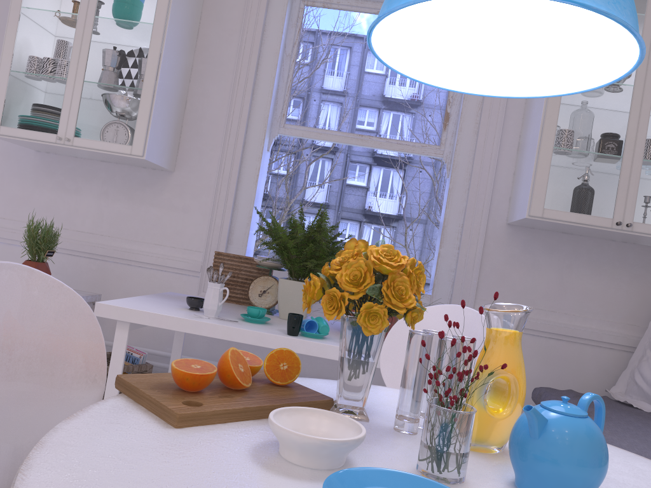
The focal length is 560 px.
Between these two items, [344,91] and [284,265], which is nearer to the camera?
[284,265]

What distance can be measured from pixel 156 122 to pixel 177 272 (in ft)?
2.65

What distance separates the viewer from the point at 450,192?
9.78 ft

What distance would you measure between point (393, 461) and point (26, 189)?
9.78 feet

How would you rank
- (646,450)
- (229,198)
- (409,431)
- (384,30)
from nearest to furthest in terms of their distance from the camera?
(409,431) → (384,30) → (646,450) → (229,198)

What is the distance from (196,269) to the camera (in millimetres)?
3036

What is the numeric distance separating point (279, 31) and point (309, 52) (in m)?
0.20

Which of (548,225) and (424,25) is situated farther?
(548,225)

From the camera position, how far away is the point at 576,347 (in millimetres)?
2859

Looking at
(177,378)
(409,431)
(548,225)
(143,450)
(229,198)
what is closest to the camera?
(143,450)

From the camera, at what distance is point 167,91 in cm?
284

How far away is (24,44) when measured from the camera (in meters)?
2.77

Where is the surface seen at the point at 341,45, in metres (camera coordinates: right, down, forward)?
(0.09, -1.12, 3.17)

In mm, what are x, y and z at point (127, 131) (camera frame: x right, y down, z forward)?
(-952, -542, 2709)

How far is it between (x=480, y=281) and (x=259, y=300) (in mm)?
1159

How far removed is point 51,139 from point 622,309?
296cm

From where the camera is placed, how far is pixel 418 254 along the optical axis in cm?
626

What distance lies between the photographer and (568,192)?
2.51 m

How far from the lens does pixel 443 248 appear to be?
9.76ft

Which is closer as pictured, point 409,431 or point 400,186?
point 409,431

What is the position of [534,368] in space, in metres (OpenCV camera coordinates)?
(1.07, 0.64, 2.88)

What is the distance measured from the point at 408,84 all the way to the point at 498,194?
79 cm

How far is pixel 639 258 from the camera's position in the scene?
2845mm
